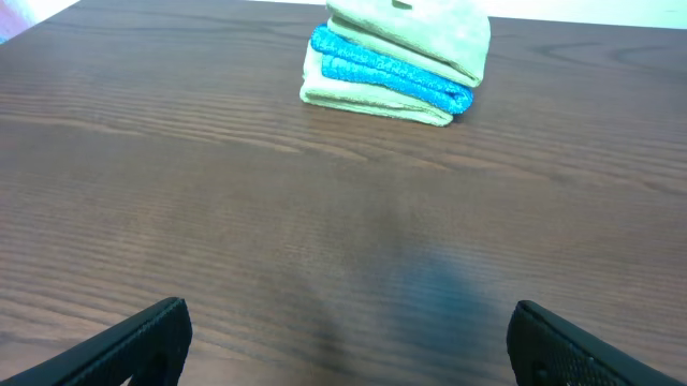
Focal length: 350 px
**Question:** What's the distance from my viewpoint to the spot at pixel (666, 216) (centimeters)?
**Answer:** approx. 27.4 cm

**Question:** Please identify which of the spot at pixel (335, 239) and the spot at pixel (397, 63) is nearest the camera.
**Answer:** the spot at pixel (335, 239)

**Question:** Between the spot at pixel (204, 199) and the spot at pixel (609, 115), what's closest to the camera?
**Answer:** the spot at pixel (204, 199)

